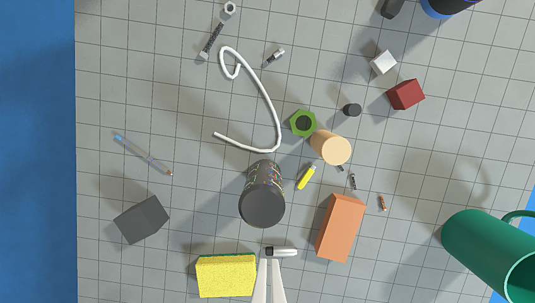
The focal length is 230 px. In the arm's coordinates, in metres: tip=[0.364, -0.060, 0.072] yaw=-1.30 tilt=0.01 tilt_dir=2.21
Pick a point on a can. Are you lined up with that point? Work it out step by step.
Can: pixel (262, 196)
Going straight down, the gripper lands at: (270, 200)
Error right in the image ≈ -0.008 m
Error up in the image ≈ 0.005 m
Image right, in the arm's axes = (cos(yaw), sin(yaw)) = (cos(-1.30), sin(-1.30)) = (0.267, -0.964)
Image up, in the arm's axes = (-sin(yaw), cos(yaw)) = (0.964, 0.267)
Move = error right × image right + error up × image up = -0.008 × (0.267, -0.964) + 0.005 × (0.964, 0.267) = (0.003, 0.009) m
Target = tip + move = (0.364, -0.060) + (0.003, 0.009) = (0.367, -0.051) m
Distance to move = √(0.003² + 0.009²) = 0.009 m
Lined up (within 0.02 m)? 0.009 < 0.02, so yes
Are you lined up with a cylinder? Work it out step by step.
Cylinder: pixel (330, 147)
Going straight down, the gripper lands at: (270, 200)
Error right in the image ≈ 0.075 m
Error up in the image ≈ 0.052 m
Image right, in the arm's axes = (cos(yaw), sin(yaw)) = (cos(-1.30), sin(-1.30)) = (0.267, -0.964)
Image up, in the arm's axes = (-sin(yaw), cos(yaw)) = (0.964, 0.267)
Move = error right × image right + error up × image up = 0.075 × (0.267, -0.964) + 0.052 × (0.964, 0.267) = (0.070, -0.058) m
Target = tip + move = (0.364, -0.060) + (0.070, -0.058) = (0.434, -0.118) m
Distance to move = √(0.070² + (-0.058)²) = 0.091 m
Lined up (within 0.02 m)? 0.091 ≥ 0.02, so no
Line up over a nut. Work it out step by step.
Nut: pixel (308, 129)
Going straight down, the gripper lands at: (270, 200)
Error right in the image ≈ 0.057 m
Error up in the image ≈ 0.068 m
Image right, in the arm's axes = (cos(yaw), sin(yaw)) = (cos(-1.30), sin(-1.30)) = (0.267, -0.964)
Image up, in the arm's axes = (-sin(yaw), cos(yaw)) = (0.964, 0.267)
Move = error right × image right + error up × image up = 0.057 × (0.267, -0.964) + 0.068 × (0.964, 0.267) = (0.081, -0.037) m
Target = tip + move = (0.364, -0.060) + (0.081, -0.037) = (0.445, -0.097) m
Distance to move = √(0.081² + (-0.037)²) = 0.089 m
Lined up before the move (within 0.02 m)? 0.089 ≥ 0.02, so no
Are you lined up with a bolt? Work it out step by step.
Bolt: pixel (353, 180)
Going straight down, the gripper lands at: (270, 200)
Error right in the image ≈ 0.136 m
Error up in the image ≈ -0.018 m (measured in the arm's xy plane; from this camera angle, the point appears above the landing spot)
Image right, in the arm's axes = (cos(yaw), sin(yaw)) = (cos(-1.30), sin(-1.30)) = (0.267, -0.964)
Image up, in the arm's axes = (-sin(yaw), cos(yaw)) = (0.964, 0.267)
Move = error right × image right + error up × image up = 0.136 × (0.267, -0.964) + (-0.018) × (0.964, 0.267) = (0.019, -0.136) m
Target = tip + move = (0.364, -0.060) + (0.019, -0.136) = (0.383, -0.196) m
Distance to move = √(0.019² + (-0.136)²) = 0.137 m
Lined up (within 0.02 m)? 0.137 ≥ 0.02, so no
